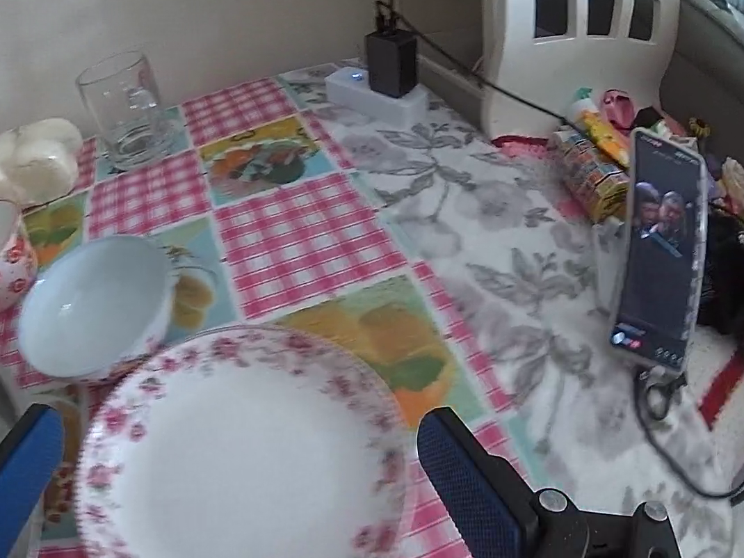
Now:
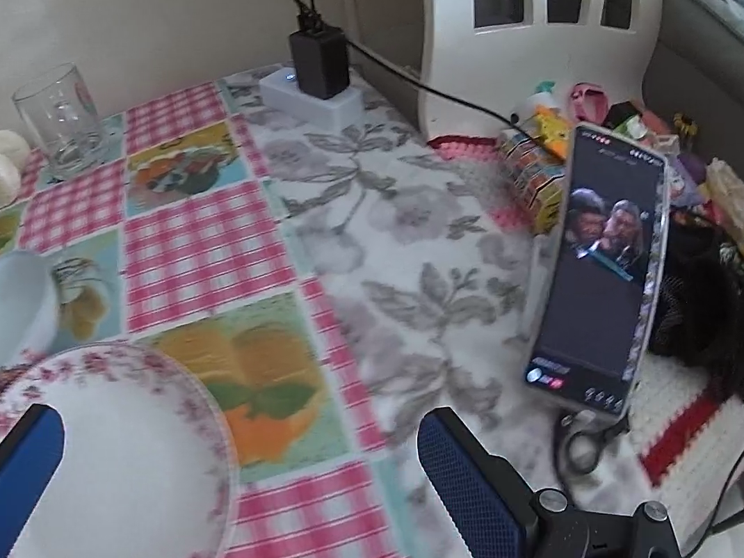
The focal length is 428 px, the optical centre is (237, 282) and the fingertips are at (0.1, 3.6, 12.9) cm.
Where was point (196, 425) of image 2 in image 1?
[347, 401]
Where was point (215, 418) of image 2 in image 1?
[377, 390]
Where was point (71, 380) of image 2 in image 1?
[196, 368]
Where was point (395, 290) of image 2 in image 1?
[494, 271]
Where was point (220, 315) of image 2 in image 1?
[341, 298]
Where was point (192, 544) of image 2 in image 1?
[361, 518]
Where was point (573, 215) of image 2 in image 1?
[638, 203]
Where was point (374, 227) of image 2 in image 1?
[463, 216]
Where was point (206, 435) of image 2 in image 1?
[361, 409]
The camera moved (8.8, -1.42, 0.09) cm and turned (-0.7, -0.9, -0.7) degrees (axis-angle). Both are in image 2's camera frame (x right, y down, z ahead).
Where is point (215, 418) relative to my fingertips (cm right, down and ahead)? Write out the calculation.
Match in image 1: (377, 390)
Lens distortion: small
Without the rotation = (377, 390) rotated by (0.7, 0.9, 0.7) degrees = (383, 387)
Shift in x = 383 - 215 = 168 px
Pixels from centre = 383 - 237 = 146 px
Depth = (focal length * move right - pixels from centre * move ahead) / shift = (428 * 8.8 - 146 * 0.09) / 168 = (3766.4 - 13.14) / 168 = 3753.26 / 168 = 22.3 cm
Right of the camera: about -1.2 cm
Down from the camera: about 7.4 cm
From the fingertips = (right, down, depth) - fingertips = (-1.2, 7.4, 22.3) - (0.1, 3.6, 12.9) = (-1.3, 3.8, 9.4) cm
Between the fingers? no
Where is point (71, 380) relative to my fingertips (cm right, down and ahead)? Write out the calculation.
Match in image 1: (196, 368)
Lens distortion: too large to triangulate
Estimated depth: about 26.5 cm
Right of the camera: about -11.1 cm
Down from the camera: about 6.5 cm
From the fingertips = (right, down, depth) - fingertips = (-11.1, 6.5, 26.5) - (0.1, 3.6, 12.9) = (-11.2, 2.9, 13.6) cm
Between the fingers? no
